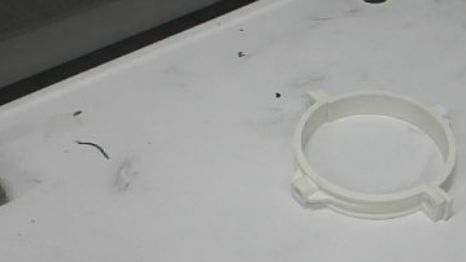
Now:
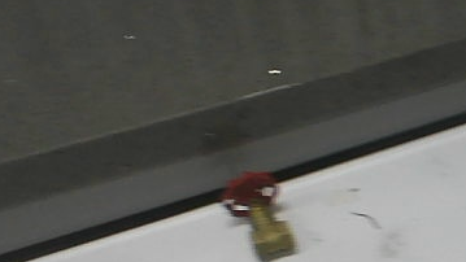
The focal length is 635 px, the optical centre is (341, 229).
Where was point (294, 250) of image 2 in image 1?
[4, 199]
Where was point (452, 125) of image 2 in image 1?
[188, 25]
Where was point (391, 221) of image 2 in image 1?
[123, 147]
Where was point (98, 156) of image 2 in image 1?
out of view
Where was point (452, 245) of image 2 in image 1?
[191, 168]
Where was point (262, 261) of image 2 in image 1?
out of view
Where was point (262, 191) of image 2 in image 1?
out of view
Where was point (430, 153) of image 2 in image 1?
[165, 61]
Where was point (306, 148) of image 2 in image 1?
[10, 67]
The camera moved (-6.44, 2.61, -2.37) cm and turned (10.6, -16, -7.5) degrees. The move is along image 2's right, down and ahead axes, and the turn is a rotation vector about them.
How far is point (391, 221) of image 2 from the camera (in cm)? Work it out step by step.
Same point in image 1: (123, 147)
Lens distortion: small
With the camera's turn undone = (123, 147) rotated by (-10.6, 16, 7.5) degrees = (314, 252)
Disparity in x = 314 - 391 = -77 px
Pixels from centre = 314 - 341 = -27 px
Depth = (focal length * move right - pixels from centre * move ahead) / disparity = (635 * (-6.44) - (-27) * (-2.37)) / (-77) = (-4089.4 - 63.99) / (-77) = -4153.39 / (-77) = 53.9 cm
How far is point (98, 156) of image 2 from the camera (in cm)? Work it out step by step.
Same point in image 1: out of view, so can't triangulate
Estimated depth ~ 52.4 cm
